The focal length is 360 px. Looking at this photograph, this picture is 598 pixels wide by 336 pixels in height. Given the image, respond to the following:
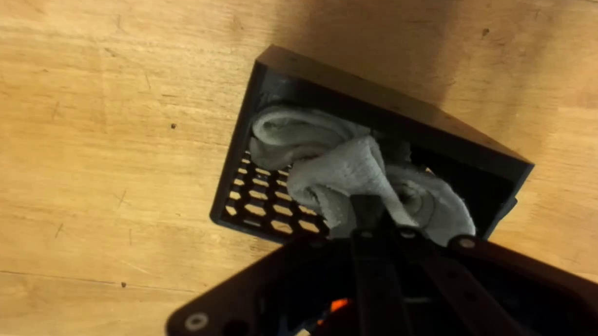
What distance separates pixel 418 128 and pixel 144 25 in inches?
8.41

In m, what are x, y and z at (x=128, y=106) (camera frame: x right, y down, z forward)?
(-0.135, -0.048, 0.285)

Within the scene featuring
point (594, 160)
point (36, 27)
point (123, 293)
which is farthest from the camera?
point (123, 293)

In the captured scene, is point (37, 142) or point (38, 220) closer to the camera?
point (37, 142)

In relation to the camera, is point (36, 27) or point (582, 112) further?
point (582, 112)

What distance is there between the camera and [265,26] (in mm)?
263

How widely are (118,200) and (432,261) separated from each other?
290 millimetres

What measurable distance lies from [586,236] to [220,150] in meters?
0.348

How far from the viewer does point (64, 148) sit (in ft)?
0.975

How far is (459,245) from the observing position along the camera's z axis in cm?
11.9

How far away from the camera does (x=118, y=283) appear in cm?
34.8

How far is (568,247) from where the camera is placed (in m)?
0.340

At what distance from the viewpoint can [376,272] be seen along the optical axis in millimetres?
97

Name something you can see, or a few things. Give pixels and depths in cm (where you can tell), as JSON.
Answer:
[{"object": "black open-top box", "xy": [393, 112]}, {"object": "grey-white towel", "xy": [347, 170], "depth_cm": 15.7}]

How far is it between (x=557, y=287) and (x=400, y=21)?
217mm

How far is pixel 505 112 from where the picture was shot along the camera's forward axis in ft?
0.952

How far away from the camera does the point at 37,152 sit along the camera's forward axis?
11.73 inches

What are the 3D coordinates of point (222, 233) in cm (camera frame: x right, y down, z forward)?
(-7.0, 6.0, 32.9)
